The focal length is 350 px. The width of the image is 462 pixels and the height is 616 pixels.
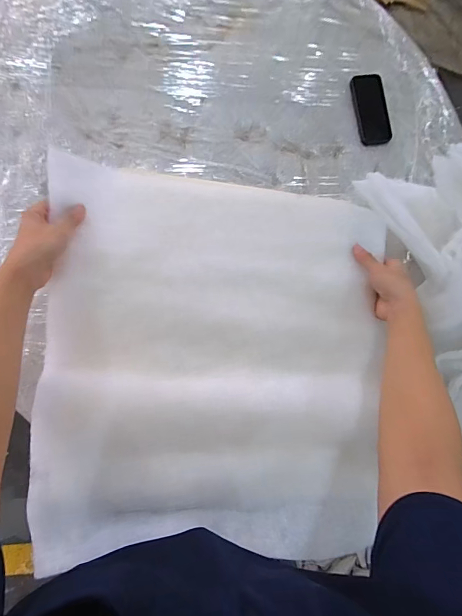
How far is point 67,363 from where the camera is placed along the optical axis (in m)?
0.471

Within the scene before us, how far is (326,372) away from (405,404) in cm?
13.7

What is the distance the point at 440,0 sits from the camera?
2134 millimetres

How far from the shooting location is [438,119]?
925 millimetres

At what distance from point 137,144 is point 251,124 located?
243mm

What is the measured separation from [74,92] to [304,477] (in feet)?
2.604

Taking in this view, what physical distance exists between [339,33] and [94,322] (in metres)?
0.834

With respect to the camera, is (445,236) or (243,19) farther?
(243,19)

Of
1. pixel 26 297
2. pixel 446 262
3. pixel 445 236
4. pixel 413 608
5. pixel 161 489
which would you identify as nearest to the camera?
pixel 413 608

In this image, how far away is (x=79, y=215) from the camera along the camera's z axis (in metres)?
0.512

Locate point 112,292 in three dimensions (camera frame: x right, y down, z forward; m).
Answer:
(-0.173, -0.017, 0.514)

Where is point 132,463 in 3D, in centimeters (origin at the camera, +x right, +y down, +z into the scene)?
(-14.2, 22.5, 47.2)

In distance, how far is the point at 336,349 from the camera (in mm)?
566

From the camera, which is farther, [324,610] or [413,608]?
[413,608]

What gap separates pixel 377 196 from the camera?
72.7cm

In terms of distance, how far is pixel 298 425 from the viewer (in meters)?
0.535

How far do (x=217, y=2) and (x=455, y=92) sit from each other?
171.2 centimetres

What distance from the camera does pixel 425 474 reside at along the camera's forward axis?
0.372 meters

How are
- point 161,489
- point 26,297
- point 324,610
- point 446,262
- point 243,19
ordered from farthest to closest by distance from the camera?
point 243,19 > point 446,262 > point 161,489 > point 26,297 > point 324,610

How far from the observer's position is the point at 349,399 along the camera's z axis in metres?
0.545

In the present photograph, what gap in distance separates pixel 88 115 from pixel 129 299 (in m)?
0.428

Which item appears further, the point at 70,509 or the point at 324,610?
the point at 70,509

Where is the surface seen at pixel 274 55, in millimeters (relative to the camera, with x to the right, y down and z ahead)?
(89, -517, 844)
